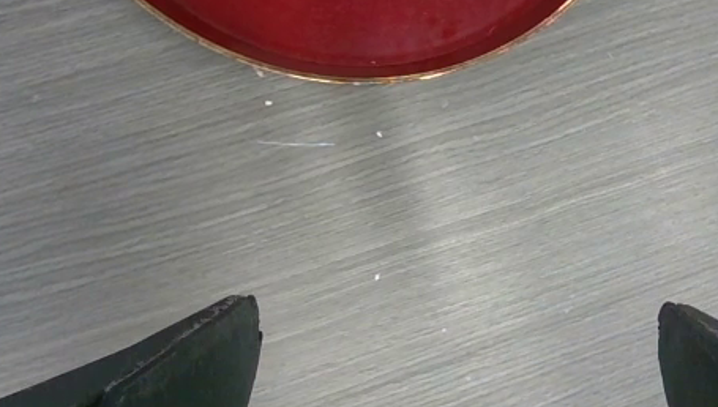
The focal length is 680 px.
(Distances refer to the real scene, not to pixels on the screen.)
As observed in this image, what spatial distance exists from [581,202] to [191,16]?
21.3 cm

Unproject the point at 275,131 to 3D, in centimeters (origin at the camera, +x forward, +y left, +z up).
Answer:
(34.9, 3.9, 3.5)

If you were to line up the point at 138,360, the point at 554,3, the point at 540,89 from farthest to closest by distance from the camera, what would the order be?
the point at 540,89 > the point at 554,3 > the point at 138,360

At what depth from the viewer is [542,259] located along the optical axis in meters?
0.36

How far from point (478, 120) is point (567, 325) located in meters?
0.12

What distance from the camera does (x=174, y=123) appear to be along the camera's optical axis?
13.67 inches

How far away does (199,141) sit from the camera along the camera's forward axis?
0.35 meters

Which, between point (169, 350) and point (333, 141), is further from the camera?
point (333, 141)

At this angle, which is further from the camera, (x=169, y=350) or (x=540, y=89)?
(x=540, y=89)

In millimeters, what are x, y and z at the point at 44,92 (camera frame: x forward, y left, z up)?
(345, 144, 51)

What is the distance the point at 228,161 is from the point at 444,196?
0.11m

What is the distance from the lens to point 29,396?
9.8cm

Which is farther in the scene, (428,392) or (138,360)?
(428,392)

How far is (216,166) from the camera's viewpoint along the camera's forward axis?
0.35 meters

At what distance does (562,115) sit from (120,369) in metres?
0.29

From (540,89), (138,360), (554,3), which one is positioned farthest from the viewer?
(540,89)

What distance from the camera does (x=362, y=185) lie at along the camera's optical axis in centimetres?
35.1

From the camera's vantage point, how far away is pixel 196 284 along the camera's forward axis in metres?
0.35

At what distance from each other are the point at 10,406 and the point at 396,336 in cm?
27.5

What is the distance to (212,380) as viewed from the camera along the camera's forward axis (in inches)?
4.99

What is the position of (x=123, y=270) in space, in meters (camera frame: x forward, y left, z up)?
(0.352, 0.112, -0.033)

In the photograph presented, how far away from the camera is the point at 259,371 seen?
1.172 feet
